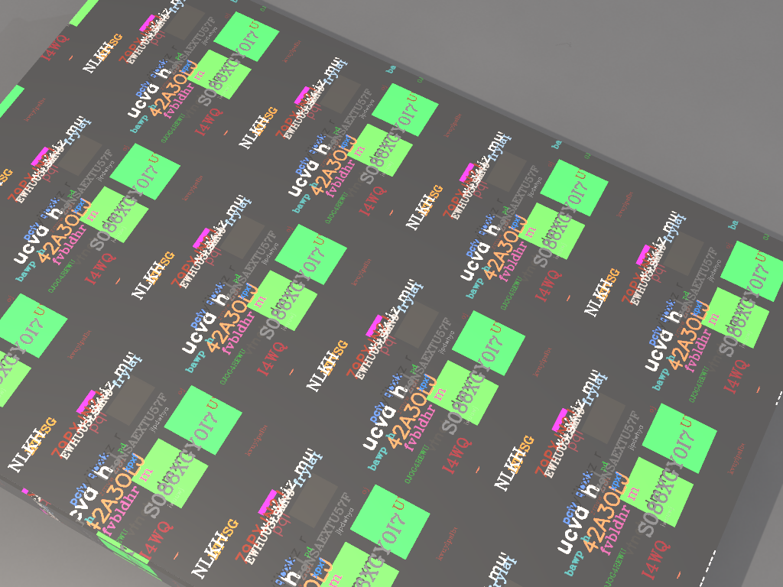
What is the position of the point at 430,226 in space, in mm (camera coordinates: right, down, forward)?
(11, -20, 331)

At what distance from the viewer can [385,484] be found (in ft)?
0.976

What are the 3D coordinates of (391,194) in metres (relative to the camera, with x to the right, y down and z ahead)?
(0.000, -0.030, 0.335)

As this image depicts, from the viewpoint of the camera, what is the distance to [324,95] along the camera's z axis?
0.350 metres

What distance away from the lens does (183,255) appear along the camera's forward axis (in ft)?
1.068

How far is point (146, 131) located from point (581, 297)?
0.465 ft

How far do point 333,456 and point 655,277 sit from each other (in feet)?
0.353

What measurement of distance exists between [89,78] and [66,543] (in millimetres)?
144

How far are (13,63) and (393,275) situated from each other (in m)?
0.161

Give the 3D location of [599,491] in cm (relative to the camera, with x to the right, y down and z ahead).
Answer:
(5.5, 5.3, 29.7)

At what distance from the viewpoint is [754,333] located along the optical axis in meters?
0.318

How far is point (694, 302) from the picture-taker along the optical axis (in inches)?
12.66

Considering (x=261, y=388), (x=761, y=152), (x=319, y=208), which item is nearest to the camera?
(x=261, y=388)

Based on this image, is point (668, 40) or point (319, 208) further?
point (668, 40)

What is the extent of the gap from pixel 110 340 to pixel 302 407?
0.191 feet

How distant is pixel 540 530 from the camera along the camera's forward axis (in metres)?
0.293

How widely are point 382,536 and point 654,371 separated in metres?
0.089

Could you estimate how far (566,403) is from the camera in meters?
0.308

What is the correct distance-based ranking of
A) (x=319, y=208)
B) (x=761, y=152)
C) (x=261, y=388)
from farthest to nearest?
1. (x=761, y=152)
2. (x=319, y=208)
3. (x=261, y=388)

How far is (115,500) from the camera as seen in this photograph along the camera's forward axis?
294mm

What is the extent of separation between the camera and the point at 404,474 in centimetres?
29.9

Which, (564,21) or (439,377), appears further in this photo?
(564,21)
